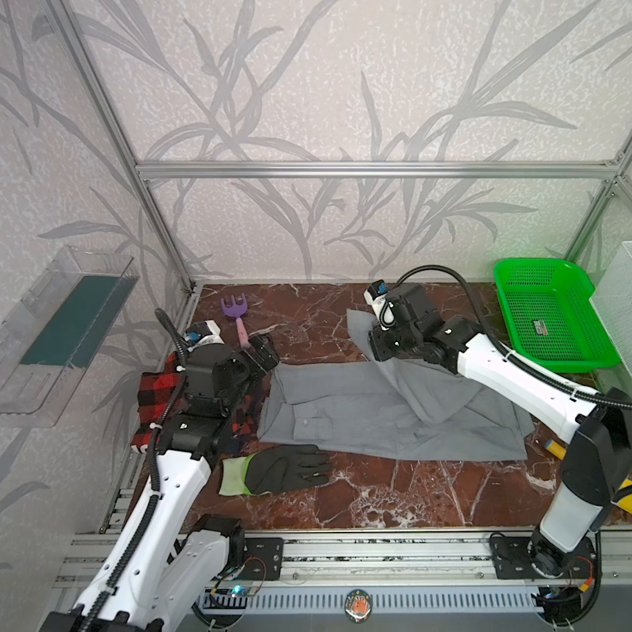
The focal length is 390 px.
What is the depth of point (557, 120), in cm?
90.1
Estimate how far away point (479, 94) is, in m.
0.862
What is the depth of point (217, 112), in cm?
88.4
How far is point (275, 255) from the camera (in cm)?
121.9
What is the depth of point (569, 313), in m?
1.163
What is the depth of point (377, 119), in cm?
90.3
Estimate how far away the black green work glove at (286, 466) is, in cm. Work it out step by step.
Edge pixels: (283, 445), (290, 487)
Physical span ≈ 9.1 cm
Apparent span = sqrt((290 - 283)^2 + (487 - 445)^2) = 43 px
Distance from the camera = focal length * physical span / apparent span = 390 * 9.1 / 43 = 82.5 cm
